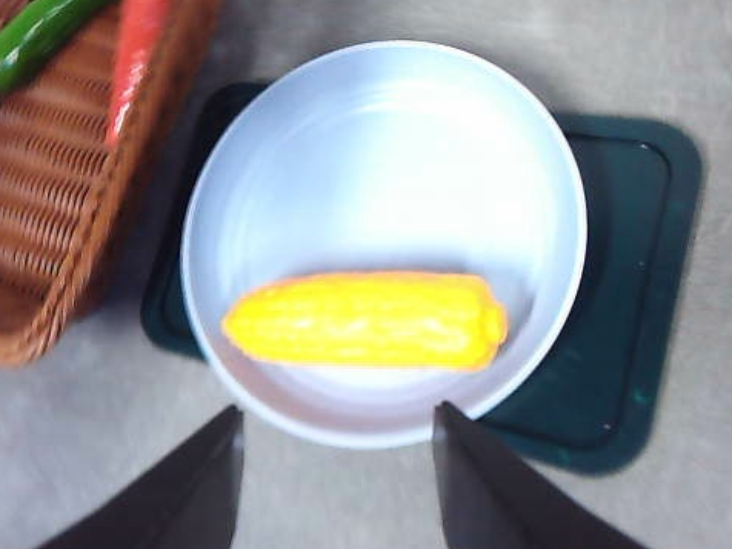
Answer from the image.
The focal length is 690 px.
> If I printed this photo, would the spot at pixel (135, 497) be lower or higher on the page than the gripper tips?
lower
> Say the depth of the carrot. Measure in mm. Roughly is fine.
371
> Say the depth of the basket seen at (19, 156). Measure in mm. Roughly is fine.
446
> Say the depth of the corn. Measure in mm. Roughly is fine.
299
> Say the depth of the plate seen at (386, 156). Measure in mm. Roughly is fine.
363
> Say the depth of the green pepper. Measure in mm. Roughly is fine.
423
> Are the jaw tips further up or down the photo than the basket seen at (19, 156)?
down
